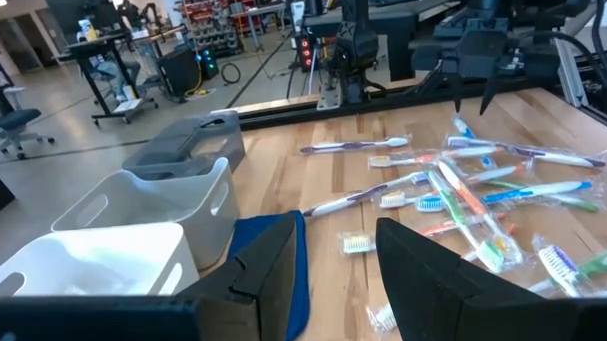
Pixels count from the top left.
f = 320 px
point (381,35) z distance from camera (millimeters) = 925
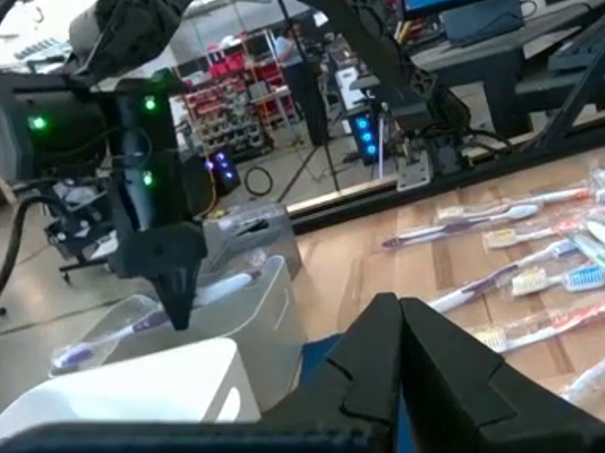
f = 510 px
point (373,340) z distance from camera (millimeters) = 82
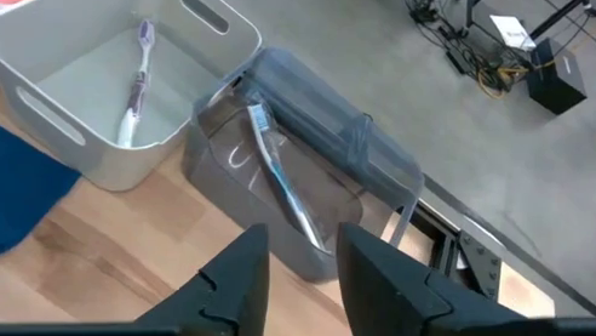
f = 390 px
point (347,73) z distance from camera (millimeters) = 2114
